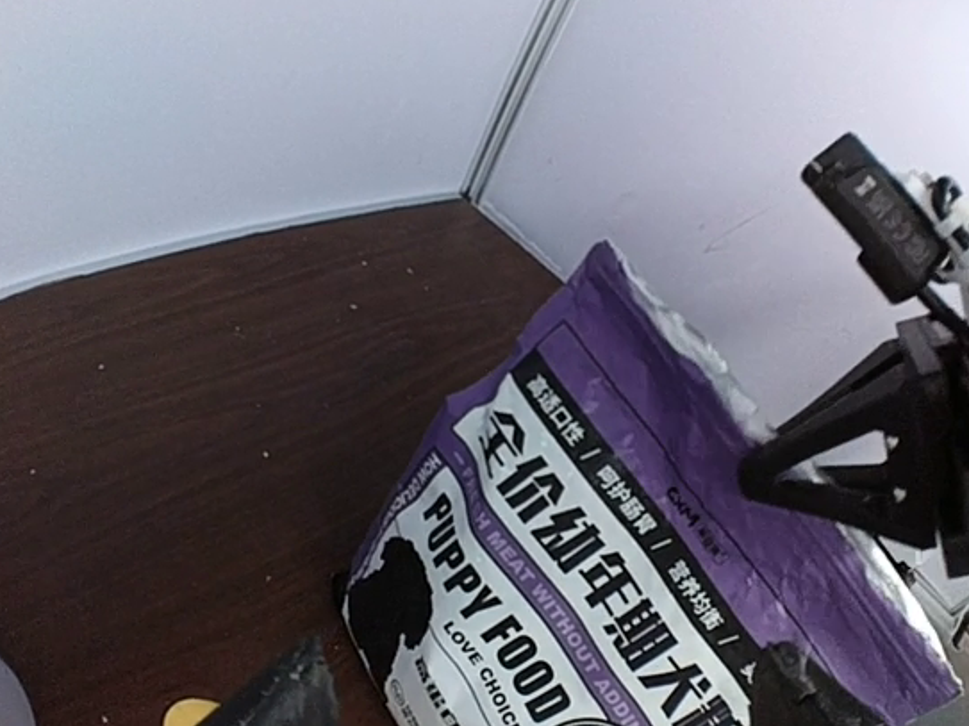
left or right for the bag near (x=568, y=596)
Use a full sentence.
Horizontally, the bag is offset from the gripper to the right.
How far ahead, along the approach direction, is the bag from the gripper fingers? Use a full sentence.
Looking down the gripper's axis, the fingertips are behind the bag by 13.6 cm.
